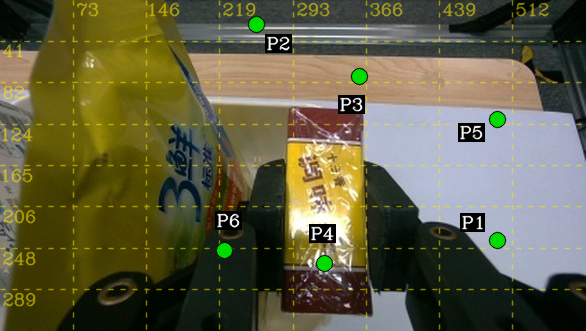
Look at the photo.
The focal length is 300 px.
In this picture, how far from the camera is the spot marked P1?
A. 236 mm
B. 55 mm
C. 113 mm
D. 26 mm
A
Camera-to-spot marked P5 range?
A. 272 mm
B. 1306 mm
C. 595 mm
A
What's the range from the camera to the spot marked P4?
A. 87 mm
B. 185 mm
A
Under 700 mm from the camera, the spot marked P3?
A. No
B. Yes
B
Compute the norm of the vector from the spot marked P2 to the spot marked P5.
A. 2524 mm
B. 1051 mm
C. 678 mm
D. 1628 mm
B
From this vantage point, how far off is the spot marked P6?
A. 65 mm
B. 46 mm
A
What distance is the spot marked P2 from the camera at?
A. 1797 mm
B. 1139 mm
B
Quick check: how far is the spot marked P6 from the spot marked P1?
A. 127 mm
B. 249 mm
B
